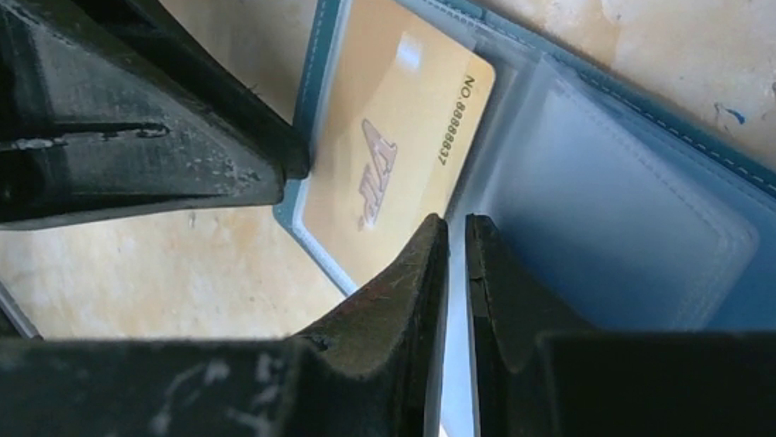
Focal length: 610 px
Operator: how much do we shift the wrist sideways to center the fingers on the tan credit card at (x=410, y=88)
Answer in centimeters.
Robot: left by 1.3
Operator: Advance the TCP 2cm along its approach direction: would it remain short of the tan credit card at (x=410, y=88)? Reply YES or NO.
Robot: YES
